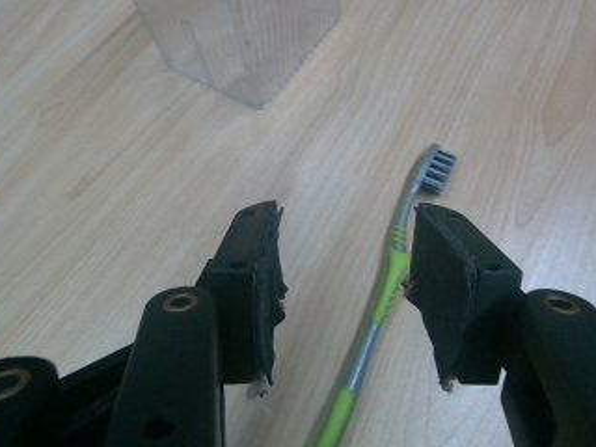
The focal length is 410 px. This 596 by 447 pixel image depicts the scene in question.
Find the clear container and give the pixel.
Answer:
[241, 43]

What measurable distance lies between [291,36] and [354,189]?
98 mm

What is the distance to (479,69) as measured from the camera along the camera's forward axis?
0.836 feet

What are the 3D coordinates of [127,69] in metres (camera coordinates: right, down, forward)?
(-0.114, -0.103, 0.274)

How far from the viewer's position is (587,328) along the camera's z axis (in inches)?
2.46

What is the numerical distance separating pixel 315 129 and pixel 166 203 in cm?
9.6

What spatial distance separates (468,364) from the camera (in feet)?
0.259

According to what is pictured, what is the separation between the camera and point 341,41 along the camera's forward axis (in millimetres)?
272

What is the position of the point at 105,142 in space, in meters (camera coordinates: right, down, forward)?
(-0.117, -0.049, 0.248)

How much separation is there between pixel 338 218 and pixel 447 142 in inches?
3.19

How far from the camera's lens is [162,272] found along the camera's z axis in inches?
8.22

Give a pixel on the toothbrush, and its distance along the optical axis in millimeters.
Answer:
(390, 280), 189 millimeters

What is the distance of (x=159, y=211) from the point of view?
0.225m

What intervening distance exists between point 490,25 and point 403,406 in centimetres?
25.2

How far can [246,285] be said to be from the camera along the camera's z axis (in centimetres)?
7.7

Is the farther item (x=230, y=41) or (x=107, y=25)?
(x=107, y=25)

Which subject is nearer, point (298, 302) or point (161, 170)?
point (298, 302)

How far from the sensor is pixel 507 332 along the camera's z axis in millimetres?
76

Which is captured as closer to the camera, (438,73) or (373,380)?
(373,380)
